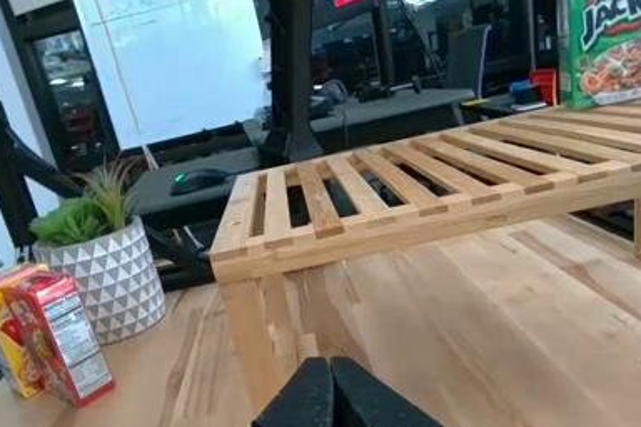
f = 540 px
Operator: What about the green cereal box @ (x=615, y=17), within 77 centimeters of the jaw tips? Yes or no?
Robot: yes
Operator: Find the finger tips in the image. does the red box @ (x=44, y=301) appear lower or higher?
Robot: In the image, the red box @ (x=44, y=301) appears higher than the finger tips.
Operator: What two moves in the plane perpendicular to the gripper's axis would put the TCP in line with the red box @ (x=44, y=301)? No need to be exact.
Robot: Shift 23 centimeters left and 13 centimeters down.
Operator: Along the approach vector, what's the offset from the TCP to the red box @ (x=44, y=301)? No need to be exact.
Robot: It's 35 centimeters.
